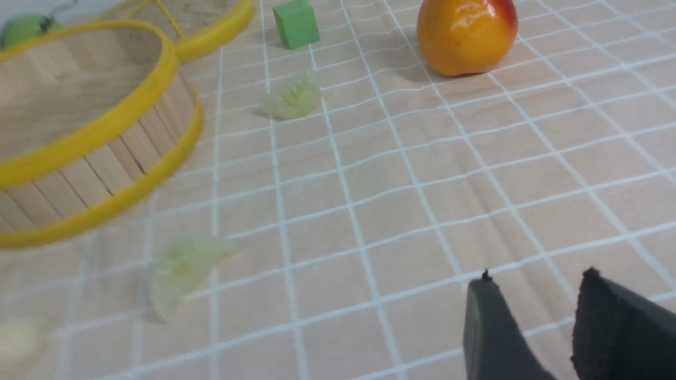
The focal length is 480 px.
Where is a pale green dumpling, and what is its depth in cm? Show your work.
Position in the image: (292, 101)
Opposite edges: (268, 114), (319, 83)
Span in the image = √((319 − 268)² + (114 − 83)²) = 60 px
Physical span ≈ 5.2 cm
Depth = focal length × physical span ÷ span in the image = 480 × 5.2 ÷ 60 = 41.6 cm
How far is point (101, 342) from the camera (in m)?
0.291
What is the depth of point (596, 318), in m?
0.100
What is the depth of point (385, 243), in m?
0.295
